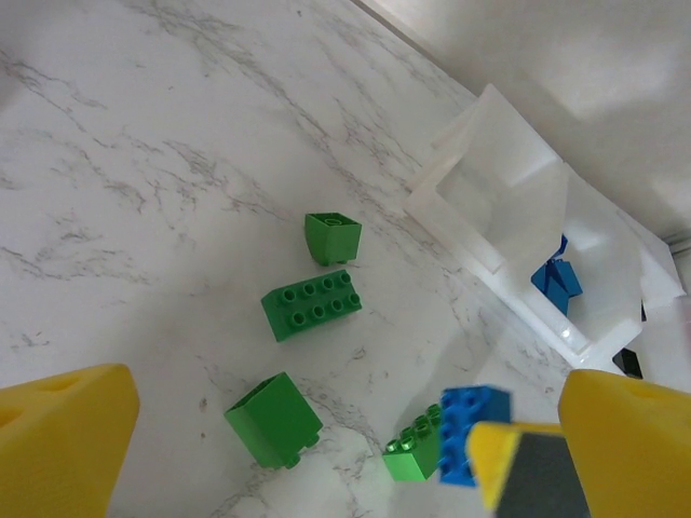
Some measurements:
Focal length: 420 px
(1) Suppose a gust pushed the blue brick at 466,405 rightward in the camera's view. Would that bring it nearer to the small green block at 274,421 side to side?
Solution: no
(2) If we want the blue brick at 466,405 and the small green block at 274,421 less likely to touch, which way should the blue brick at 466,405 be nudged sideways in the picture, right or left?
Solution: right
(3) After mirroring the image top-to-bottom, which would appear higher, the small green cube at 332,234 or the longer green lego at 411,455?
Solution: the longer green lego
